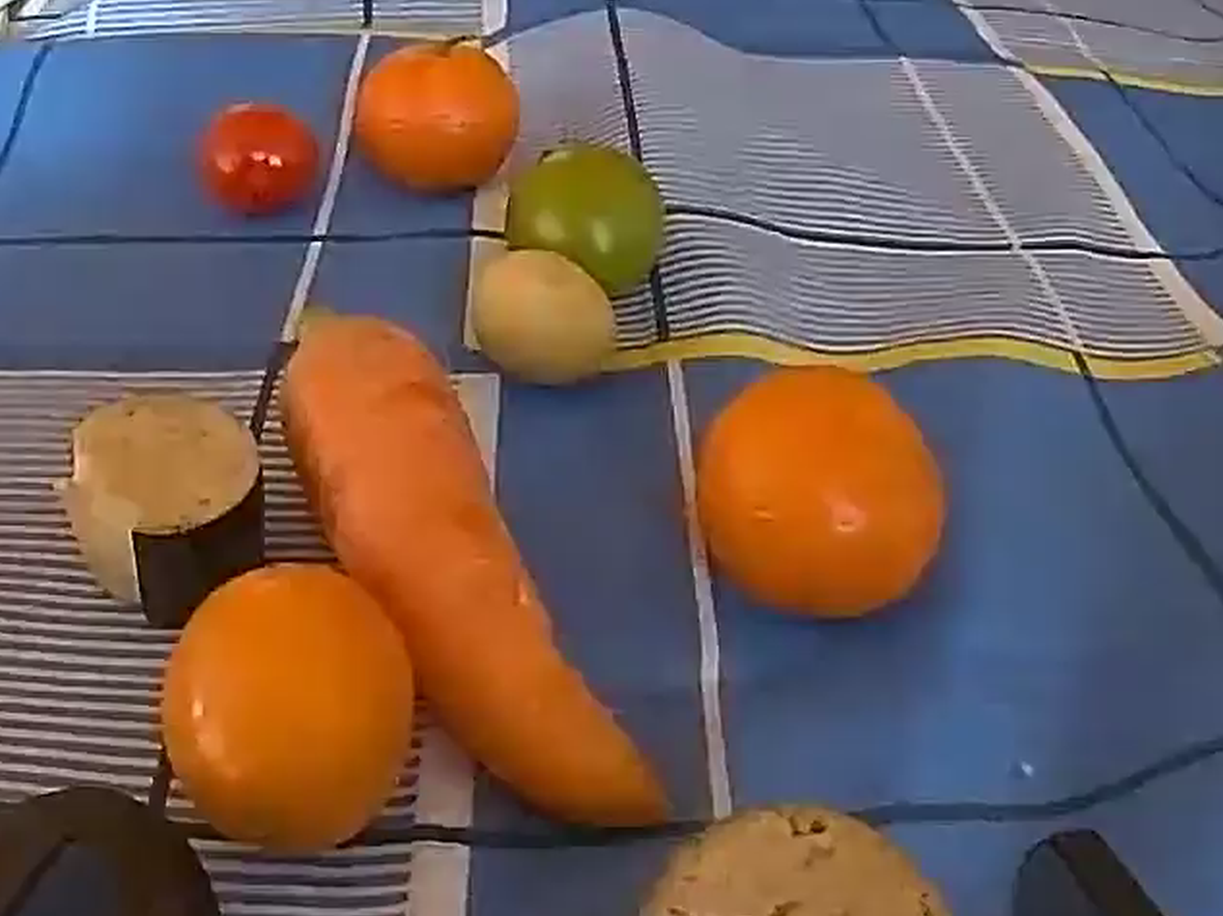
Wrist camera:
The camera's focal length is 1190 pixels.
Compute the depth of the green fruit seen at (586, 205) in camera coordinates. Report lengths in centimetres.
~23.7 cm
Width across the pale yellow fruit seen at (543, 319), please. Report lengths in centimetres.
~2.6 cm
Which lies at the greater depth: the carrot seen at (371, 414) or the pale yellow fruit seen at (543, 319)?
the pale yellow fruit
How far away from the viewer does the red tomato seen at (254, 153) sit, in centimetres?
~26.5 cm
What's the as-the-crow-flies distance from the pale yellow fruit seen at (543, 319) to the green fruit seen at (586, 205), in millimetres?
~31 mm
